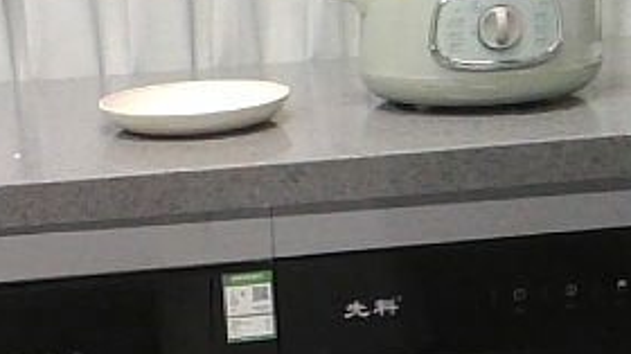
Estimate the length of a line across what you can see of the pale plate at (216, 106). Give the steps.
True span ≈ 17.2 cm
Opposite edges: (107, 113), (282, 102)
Apparent span = √((282 - 107)² + (113 - 102)²) = 175 px
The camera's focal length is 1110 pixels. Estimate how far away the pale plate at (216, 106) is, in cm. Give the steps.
Distance from the camera = focal length · true span / apparent span = 1110 · 17.2 / 175 = 109.1 cm
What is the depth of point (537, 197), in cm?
98.7
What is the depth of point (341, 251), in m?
0.992
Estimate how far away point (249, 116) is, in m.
1.072
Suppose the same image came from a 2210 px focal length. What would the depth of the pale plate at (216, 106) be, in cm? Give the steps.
Distance from the camera = focal length · true span / apparent span = 2210 · 17.2 / 175 = 217.2 cm
